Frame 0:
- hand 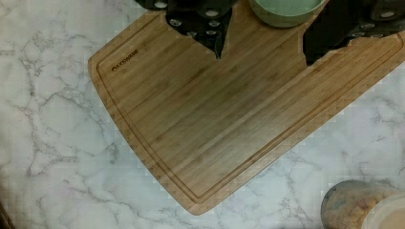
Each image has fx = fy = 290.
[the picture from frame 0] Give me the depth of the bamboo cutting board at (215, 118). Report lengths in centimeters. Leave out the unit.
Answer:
43.3
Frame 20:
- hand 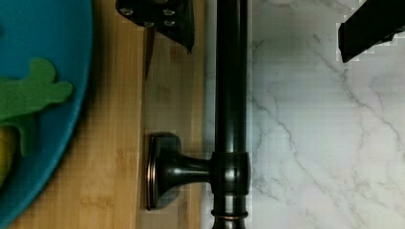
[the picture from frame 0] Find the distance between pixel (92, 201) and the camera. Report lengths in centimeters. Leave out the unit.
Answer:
45.3
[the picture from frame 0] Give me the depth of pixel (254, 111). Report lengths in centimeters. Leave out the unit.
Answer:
43.0
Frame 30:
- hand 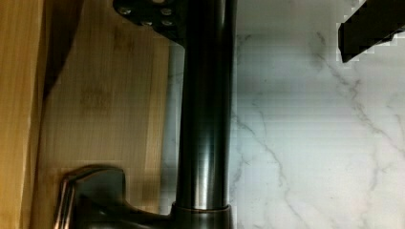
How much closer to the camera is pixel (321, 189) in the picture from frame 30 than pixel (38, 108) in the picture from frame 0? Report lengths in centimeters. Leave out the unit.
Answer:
28.1
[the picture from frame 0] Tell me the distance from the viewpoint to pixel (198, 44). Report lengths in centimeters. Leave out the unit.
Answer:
44.9
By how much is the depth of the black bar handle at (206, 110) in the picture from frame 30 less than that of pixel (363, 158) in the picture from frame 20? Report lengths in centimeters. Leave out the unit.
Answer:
13.3
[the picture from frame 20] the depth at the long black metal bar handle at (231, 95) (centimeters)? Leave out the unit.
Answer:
19.8
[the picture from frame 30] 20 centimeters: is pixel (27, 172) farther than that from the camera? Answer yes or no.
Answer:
no
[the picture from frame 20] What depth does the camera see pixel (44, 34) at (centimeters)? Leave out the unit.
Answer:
18.3
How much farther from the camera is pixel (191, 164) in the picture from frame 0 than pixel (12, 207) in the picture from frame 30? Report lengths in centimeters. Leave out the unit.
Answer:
34.2
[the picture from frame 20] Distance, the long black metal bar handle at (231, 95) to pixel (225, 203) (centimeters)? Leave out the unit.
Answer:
7.1
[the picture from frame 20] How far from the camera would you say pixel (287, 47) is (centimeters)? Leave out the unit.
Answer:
27.8
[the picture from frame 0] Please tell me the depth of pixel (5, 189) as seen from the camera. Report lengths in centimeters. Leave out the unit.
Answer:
46.7
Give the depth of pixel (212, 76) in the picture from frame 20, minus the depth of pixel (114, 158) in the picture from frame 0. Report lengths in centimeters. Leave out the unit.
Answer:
-16.3
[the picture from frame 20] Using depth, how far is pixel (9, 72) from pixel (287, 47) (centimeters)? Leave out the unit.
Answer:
22.4
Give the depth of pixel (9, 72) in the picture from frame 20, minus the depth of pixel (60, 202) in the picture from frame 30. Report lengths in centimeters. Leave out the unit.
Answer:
8.0
